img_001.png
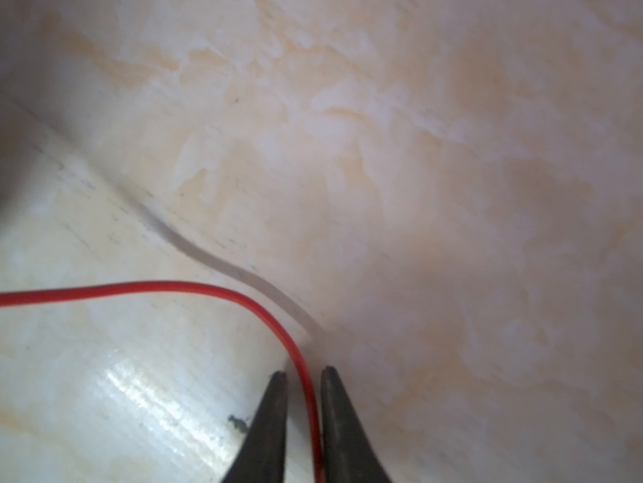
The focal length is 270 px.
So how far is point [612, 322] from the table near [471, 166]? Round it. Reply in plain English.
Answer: The vector from point [612, 322] to the table near [471, 166] has a length of 0.07 m.
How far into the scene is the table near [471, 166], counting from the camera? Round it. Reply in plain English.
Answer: The table near [471, 166] sits 0.10 m from the camera.
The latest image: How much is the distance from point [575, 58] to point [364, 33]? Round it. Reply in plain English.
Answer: The direct distance between point [575, 58] and point [364, 33] works out to 0.08 m.
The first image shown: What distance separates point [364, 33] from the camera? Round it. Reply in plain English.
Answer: The camera depth at point [364, 33] is 0.10 m.
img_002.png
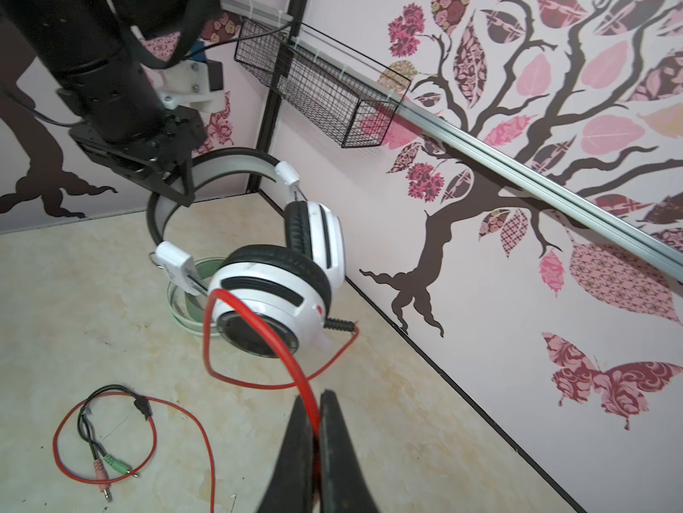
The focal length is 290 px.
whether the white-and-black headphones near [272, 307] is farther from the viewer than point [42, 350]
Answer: No.
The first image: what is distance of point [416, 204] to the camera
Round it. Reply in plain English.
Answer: From where the picture was taken, point [416, 204] is about 0.10 m away.
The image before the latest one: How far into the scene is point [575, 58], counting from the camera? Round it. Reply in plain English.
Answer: Measured from the camera, point [575, 58] is 0.11 m away.
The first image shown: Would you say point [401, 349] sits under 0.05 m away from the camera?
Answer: No.
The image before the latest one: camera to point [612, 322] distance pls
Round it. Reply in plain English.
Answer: The estimated depth of point [612, 322] from the camera is 0.11 m.
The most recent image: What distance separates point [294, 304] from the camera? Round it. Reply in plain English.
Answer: Point [294, 304] appears at a camera distance of 0.21 m.
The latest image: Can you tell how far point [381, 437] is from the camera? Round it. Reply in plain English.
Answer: From where the picture was taken, point [381, 437] is about 0.53 m away.
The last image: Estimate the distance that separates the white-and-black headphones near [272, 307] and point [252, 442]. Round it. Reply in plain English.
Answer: The white-and-black headphones near [272, 307] and point [252, 442] are 0.34 m apart.
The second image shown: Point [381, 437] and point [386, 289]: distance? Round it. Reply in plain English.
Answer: From point [381, 437] to point [386, 289] it is 0.34 m.
